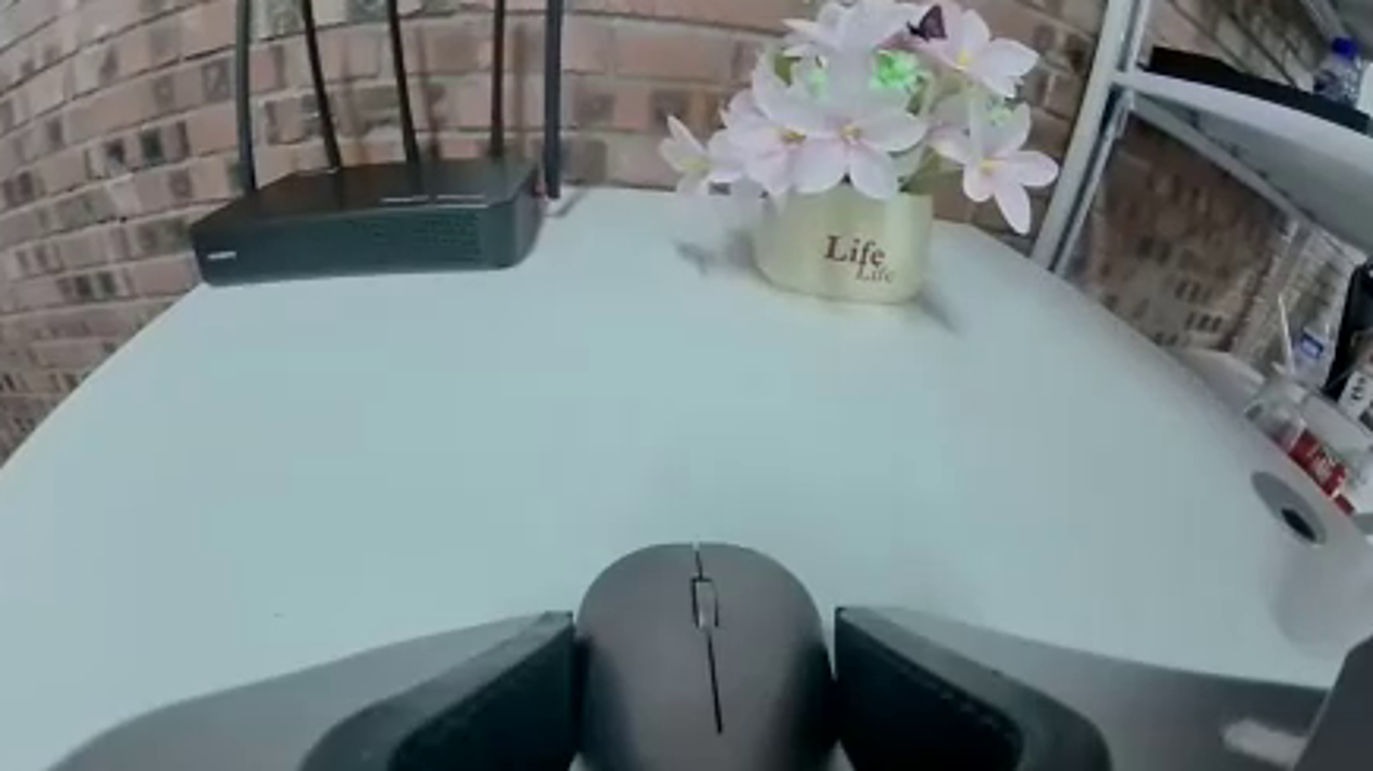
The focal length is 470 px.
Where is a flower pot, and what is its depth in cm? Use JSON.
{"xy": [839, 243], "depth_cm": 28.9}
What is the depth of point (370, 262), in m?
0.273
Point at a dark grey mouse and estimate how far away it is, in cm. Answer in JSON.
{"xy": [735, 706], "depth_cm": 8.0}
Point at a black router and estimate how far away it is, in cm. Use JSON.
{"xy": [420, 215], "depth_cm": 26.6}
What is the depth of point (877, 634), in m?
0.075
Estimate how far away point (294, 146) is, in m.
0.415
